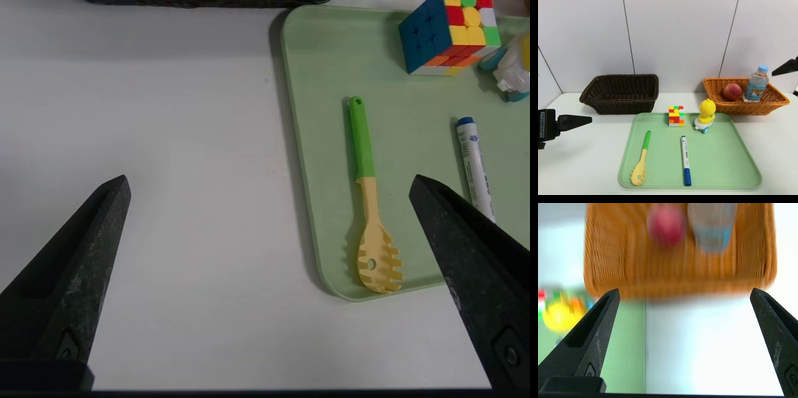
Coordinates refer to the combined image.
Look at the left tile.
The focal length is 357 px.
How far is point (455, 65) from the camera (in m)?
0.34
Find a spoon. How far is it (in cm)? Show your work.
Position in the image: (368, 199)
Edge pixels: (366, 119), (381, 293)
Apparent size = sqrt((381 - 366)^2 + (293 - 119)^2) = 175 px
Real size ≈ 15.3 cm
Distance from the camera = focal length * real size / apparent size = 357 * 15.3 / 175 = 31.2 cm
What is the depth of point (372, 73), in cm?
34.4
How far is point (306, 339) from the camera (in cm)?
28.9
